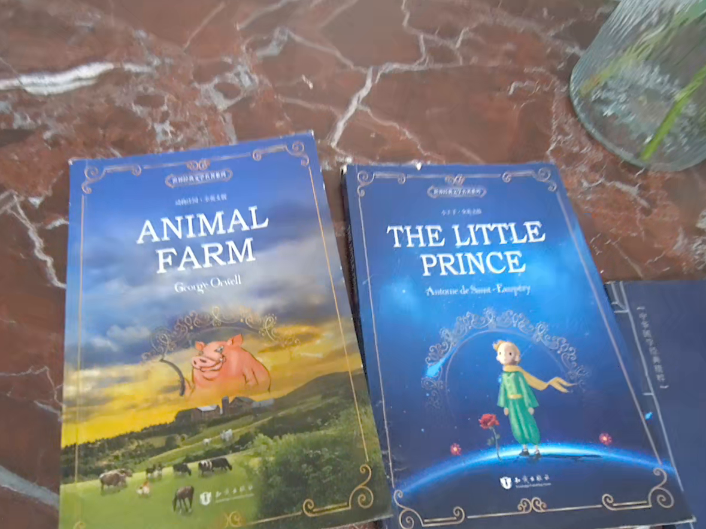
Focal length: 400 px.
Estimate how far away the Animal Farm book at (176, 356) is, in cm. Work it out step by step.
True span ≈ 14.7 cm
Edges: (65, 369), (355, 336)
Span in pixels = √((355 − 65)² + (369 − 336)²) = 292 px
Distance = focal length × true span ÷ span in pixels = 400 × 14.7 ÷ 292 = 20.1 cm
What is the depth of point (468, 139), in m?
0.305
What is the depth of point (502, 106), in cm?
32.1
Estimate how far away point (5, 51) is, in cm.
28.0
